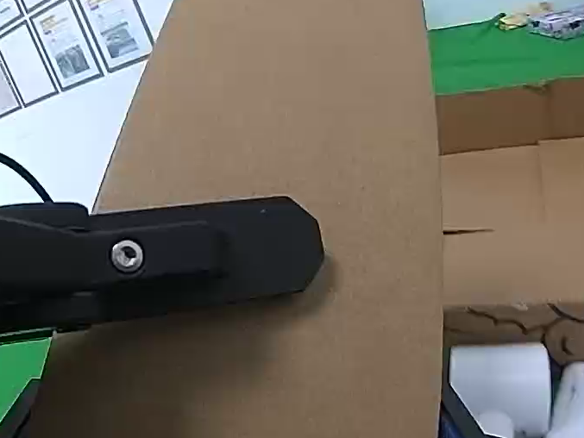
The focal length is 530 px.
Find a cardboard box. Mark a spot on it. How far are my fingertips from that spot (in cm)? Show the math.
Where the fingertips would meet: pixel (241, 389), depth ≈ 12.9 cm
Cardboard box: pixel (286, 73), depth ≈ 15.1 cm
Forward = object depth − fingertip depth = 15.1 − 12.9 = 2.2 cm
Right of the fingertips ≈ 1.4 cm
Down from the fingertips ≈ -8.7 cm
Straight-line distance = √(forward² + right² + down²) = √(2.2² + 1.4² + (-8.7)²) = 9.1 cm
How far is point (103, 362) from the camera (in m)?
0.110
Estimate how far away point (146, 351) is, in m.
0.112
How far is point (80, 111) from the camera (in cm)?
192.1
